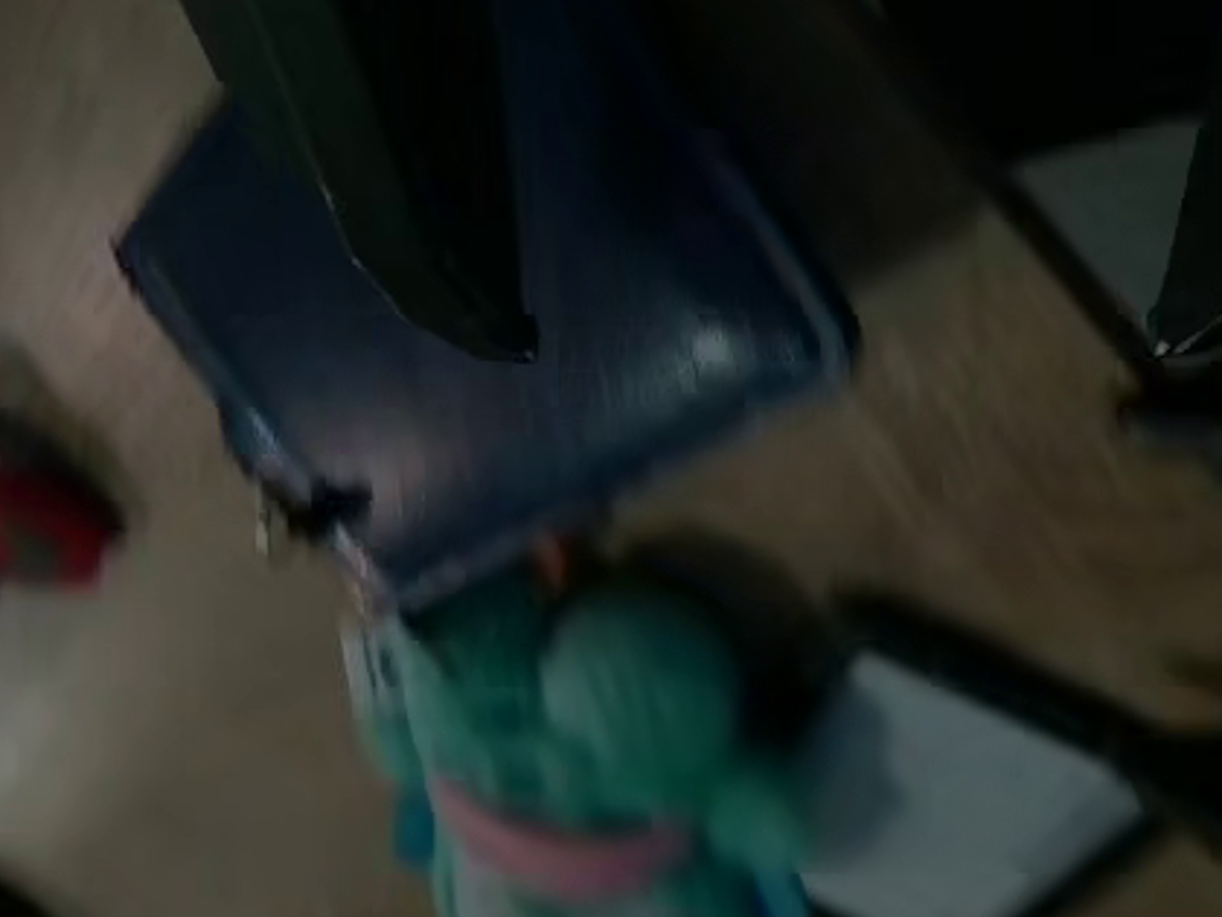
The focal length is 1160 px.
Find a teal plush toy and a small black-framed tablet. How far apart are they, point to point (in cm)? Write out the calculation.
Teal plush toy: pixel (592, 819), depth ≈ 19.4 cm
Small black-framed tablet: pixel (973, 810), depth ≈ 20.5 cm
Gap across the image ≈ 6.6 cm
Depth gap = 20.5 - 19.4 = 1.1 cm
Total distance = √(gap across the image² + depth gap²) = √(6.6² + 1.1²) = 6.7 cm
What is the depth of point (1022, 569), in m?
0.17
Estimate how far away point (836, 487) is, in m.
0.17
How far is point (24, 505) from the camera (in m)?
0.25
